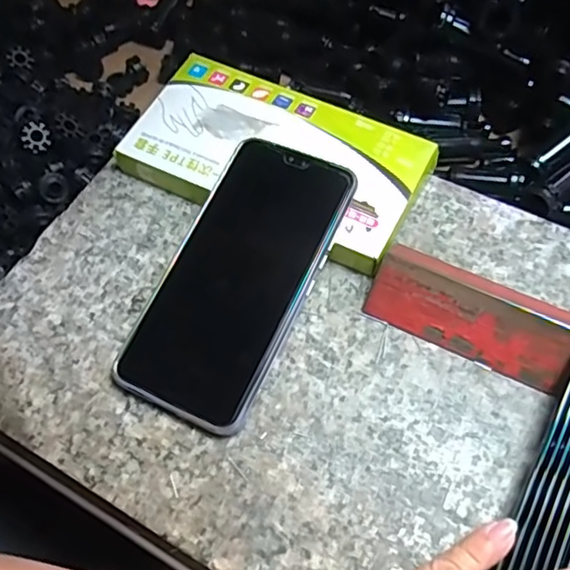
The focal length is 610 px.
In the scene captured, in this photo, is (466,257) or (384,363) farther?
(466,257)

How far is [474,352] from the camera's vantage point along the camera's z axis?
0.32 meters

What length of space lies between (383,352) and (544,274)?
10.6 centimetres

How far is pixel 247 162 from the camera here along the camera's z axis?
1.143ft

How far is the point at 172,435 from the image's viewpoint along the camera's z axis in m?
0.30

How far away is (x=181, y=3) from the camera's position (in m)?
0.48

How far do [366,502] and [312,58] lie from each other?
30.7cm

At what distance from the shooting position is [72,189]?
0.39 m

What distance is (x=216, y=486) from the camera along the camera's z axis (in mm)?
291

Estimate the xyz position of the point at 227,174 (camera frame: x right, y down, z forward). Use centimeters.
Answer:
(-3.3, -6.4, 35.0)

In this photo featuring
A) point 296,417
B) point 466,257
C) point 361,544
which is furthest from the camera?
point 466,257

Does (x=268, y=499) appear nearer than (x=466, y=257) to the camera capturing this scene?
Yes

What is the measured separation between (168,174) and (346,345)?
15.1 centimetres

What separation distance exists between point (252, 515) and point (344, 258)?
14.8 cm

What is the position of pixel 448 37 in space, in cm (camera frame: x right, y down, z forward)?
(10.7, -16.2, 39.7)

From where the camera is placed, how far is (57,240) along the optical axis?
36.6cm

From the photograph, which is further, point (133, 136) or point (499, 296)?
point (133, 136)

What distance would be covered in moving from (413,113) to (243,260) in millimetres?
173

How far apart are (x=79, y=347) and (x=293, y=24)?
10.92 inches

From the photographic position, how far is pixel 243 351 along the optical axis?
30.4 cm

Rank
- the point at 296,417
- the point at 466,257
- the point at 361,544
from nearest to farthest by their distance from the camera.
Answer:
the point at 361,544, the point at 296,417, the point at 466,257

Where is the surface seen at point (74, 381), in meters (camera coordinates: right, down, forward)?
(-0.111, 0.051, 0.319)

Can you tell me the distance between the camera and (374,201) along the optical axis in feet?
1.13
